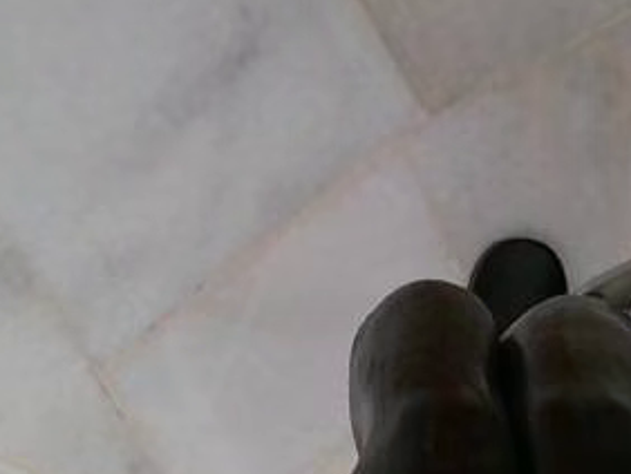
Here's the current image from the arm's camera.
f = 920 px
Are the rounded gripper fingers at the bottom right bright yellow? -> No, they are dark, close to black or brown.
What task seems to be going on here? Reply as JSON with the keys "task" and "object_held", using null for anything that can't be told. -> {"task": null, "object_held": null}
What depth would a depth sensor at the camera report for the marble floor at 43,226 (centimetres)? Just the number. -> 64.6
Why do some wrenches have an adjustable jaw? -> An adjustable jaw lets one wrench fit nuts and bolts of different sizes.
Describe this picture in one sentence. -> A slightly blurry view looks down on a pale tiled floor with faint grey marks, with dark rounded shapes, probably gripper fingers, at the lower right.
